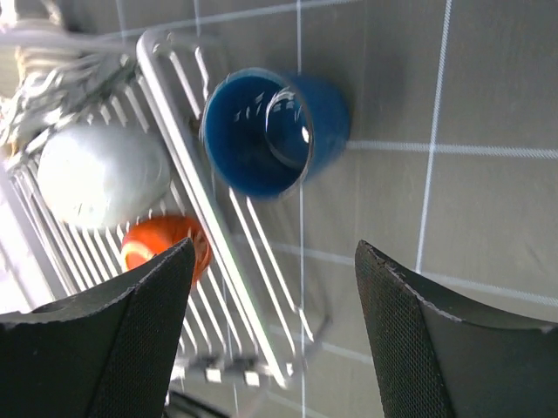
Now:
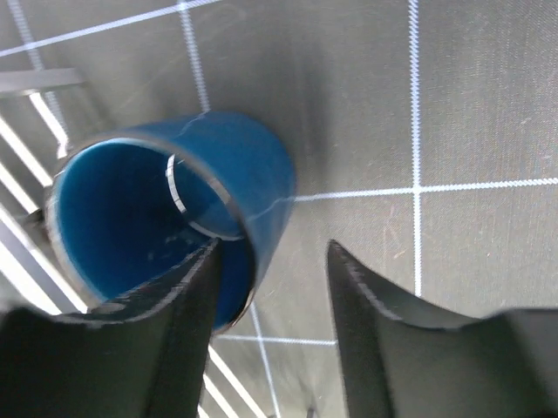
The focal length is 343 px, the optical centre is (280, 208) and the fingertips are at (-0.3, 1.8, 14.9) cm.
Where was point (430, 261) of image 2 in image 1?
[434, 204]
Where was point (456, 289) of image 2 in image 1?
[451, 229]
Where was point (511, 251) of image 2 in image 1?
[493, 202]
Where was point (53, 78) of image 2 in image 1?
[209, 41]
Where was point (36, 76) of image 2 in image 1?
[197, 38]
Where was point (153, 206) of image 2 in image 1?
[252, 131]
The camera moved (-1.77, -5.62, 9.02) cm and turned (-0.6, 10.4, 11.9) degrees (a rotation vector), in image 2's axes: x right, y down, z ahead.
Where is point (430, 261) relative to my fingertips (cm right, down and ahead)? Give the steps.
Same point in image 1: (434, 204)
Lens distortion: small
Without the rotation = (434, 204) rotated by (0.6, -10.4, -11.9) degrees = (360, 177)
Disparity in y = 177 - 261 = -84 px
Pixels from centre = 177 - 208 = -31 px
Depth = (focal length × move down - pixels from centre × move ahead) / disparity = (343 × (-5.62) - (-31) × 9.02) / (-84) = (-1927.66 - (-279.62)) / (-84) = -1648.04 / (-84) = 19.6 cm
Right of the camera = (x - centre x) × depth / focal length = (430 - 280) × 19.6 / 343 = 8.6 cm
Down from the camera = (y - centre y) × depth / focal length = (261 - 208) × 19.6 / 343 = 3.0 cm
From the fingertips = (right, down, depth) - fingertips = (8.6, 3.0, 19.6) - (-0.3, 1.8, 14.9) = (8.9, 1.2, 4.7) cm
Would the fingertips close on that exact spot? no
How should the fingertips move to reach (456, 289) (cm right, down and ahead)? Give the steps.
Same point in image 1: (451, 229)
Lens distortion: small
Without the rotation = (451, 229) rotated by (0.6, -10.4, -11.9) degrees = (380, 197)
Disparity in y = 197 - 289 = -92 px
Pixels from centre = 197 - 208 = -11 px
Depth = (focal length × move down - pixels from centre × move ahead) / disparity = (343 × (-5.62) - (-11) × 9.02) / (-92) = (-1927.66 - (-99.22)) / (-92) = -1828.44 / (-92) = 19.9 cm
Right of the camera = (x - centre x) × depth / focal length = (456 - 280) × 19.9 / 343 = 10.2 cm
Down from the camera = (y - centre y) × depth / focal length = (289 - 208) × 19.9 / 343 = 4.7 cm
From the fingertips = (right, down, depth) - fingertips = (10.2, 4.7, 19.9) - (-0.3, 1.8, 14.9) = (10.5, 2.9, 5.0) cm
Would the fingertips close on that exact spot? no
